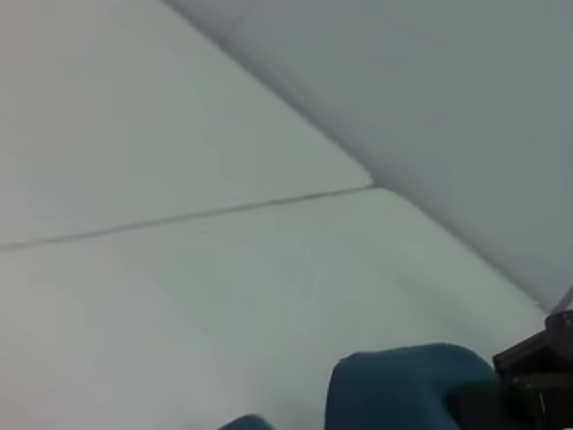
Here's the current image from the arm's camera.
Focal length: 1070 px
Is the spot at pixel x=225, y=294 set back farther from the camera than the spot at pixel x=464, y=276? Format: JSON
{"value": false}
Depth reading at the spot at pixel x=412, y=68, in metres? Format: JSON
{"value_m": 0.884}
Range to the spot at pixel x=188, y=276, in metres? Format: JSON
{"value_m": 0.608}
Taking 1.4 m as the threshold, is the spot at pixel x=142, y=305 beyond it from the camera? Format: JSON
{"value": false}
How far back from the lens is the spot at pixel x=543, y=36, in metres? Format: JSON
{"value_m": 0.822}
From the viewpoint of this shot, is the spot at pixel x=467, y=330 under 0.4 m away? Format: JSON
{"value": false}
